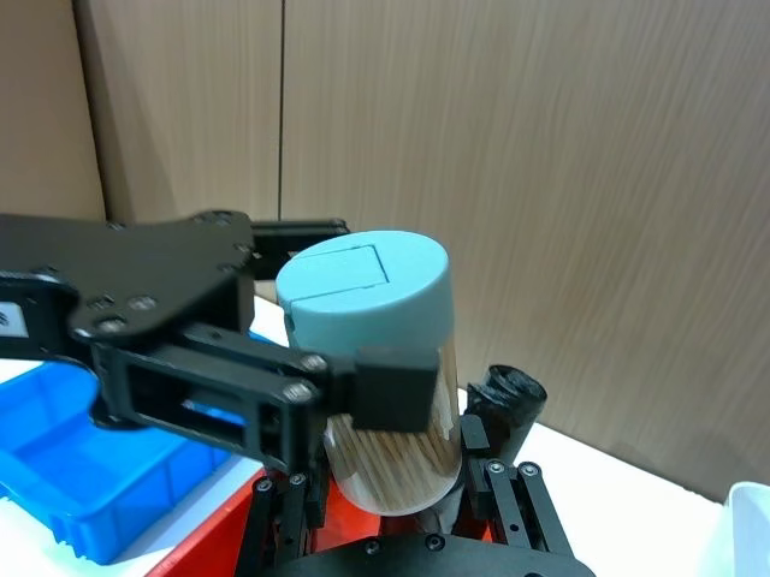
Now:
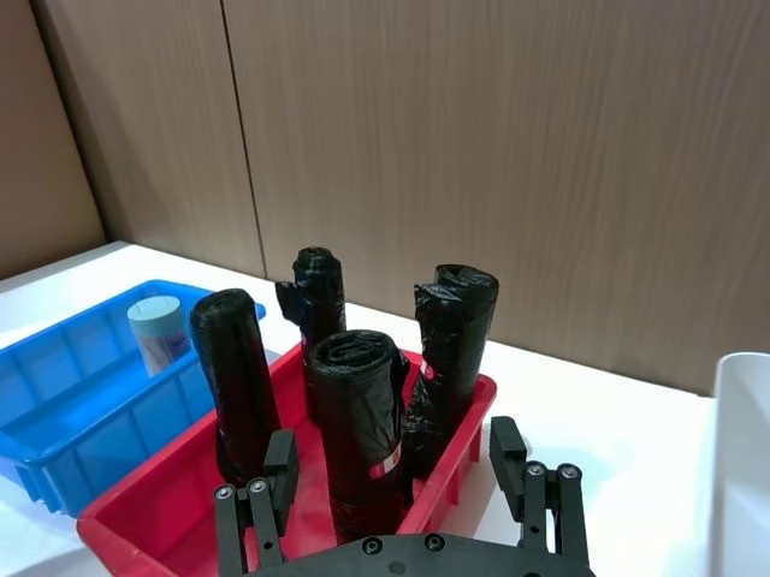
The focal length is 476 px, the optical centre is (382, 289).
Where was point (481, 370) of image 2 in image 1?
hidden
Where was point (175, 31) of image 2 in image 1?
[225, 49]
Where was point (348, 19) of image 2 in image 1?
[413, 84]
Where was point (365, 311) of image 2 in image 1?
hidden
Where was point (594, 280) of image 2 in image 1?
[609, 371]
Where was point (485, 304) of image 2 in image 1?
[532, 414]
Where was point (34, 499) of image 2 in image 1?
[58, 540]
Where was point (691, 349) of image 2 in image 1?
[686, 447]
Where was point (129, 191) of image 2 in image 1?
[142, 188]
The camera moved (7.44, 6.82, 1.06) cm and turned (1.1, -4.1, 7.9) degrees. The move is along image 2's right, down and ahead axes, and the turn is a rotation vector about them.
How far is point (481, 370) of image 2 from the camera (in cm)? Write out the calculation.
Same point in image 1: hidden, so can't triangulate
Depth by eye ≈ 50.8 cm
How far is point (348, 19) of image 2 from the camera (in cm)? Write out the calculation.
Same point in image 1: (413, 84)
Lens distortion: small
With the camera's turn undone = (413, 84) rotated by (-1.1, 4.1, -7.9) degrees = (419, 89)
Disparity in x = 419 - 348 = 71 px
Pixels from centre = 419 - 382 = 37 px
Depth = (focal length · move right - pixels from centre · move ahead) / disparity = (476 · 7.44 - 37 · 1.06) / 71 = (3541.44 - 39.22) / 71 = 3502.22 / 71 = 49.3 cm
